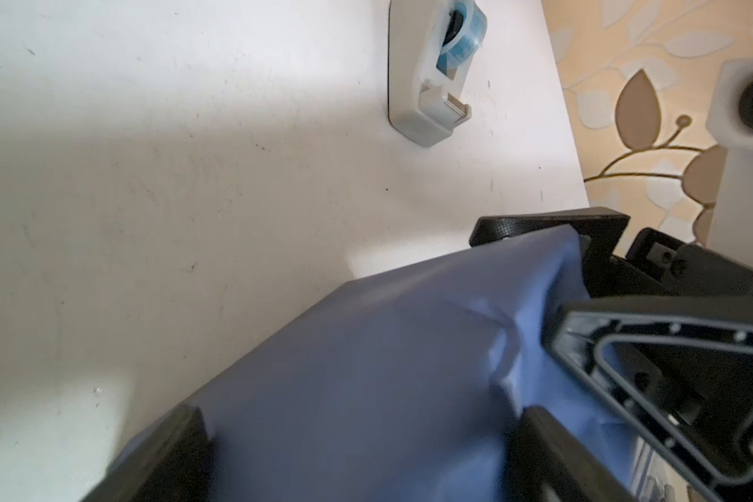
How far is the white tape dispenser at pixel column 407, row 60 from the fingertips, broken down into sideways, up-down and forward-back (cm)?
3.3 to the right, then 5.4 up, then 23.4 forward

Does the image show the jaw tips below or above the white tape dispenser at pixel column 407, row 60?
below

